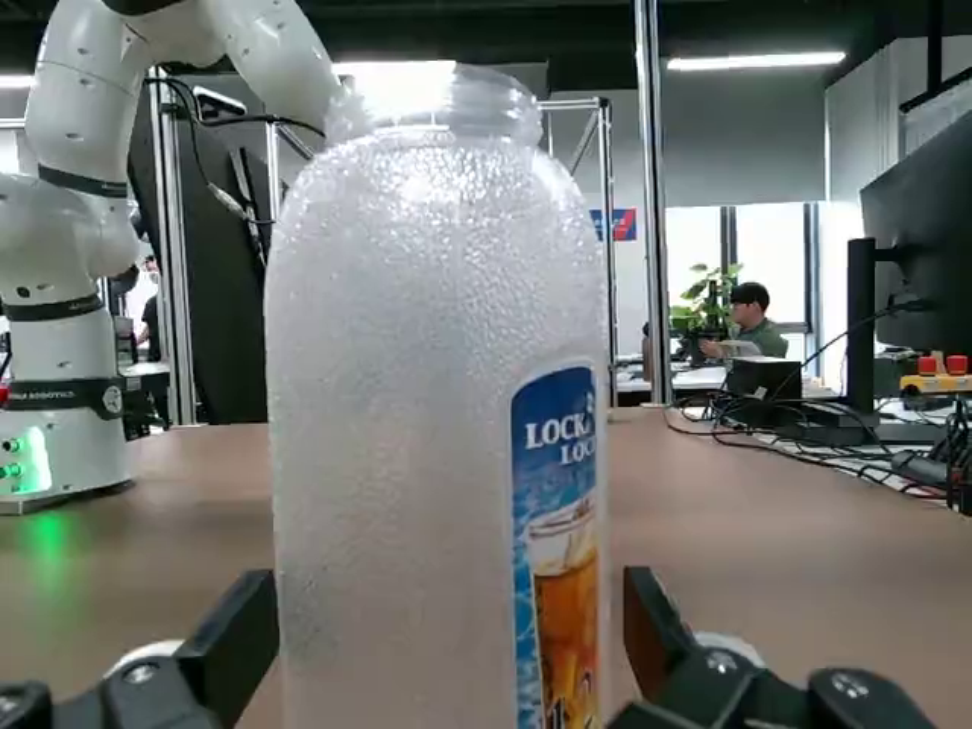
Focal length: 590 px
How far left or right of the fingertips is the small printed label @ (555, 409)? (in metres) right 0.023
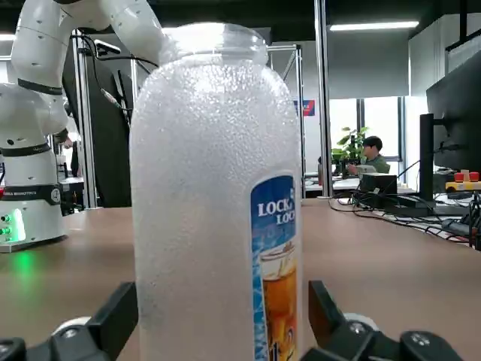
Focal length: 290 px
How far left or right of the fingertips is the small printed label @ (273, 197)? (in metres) right 0.022
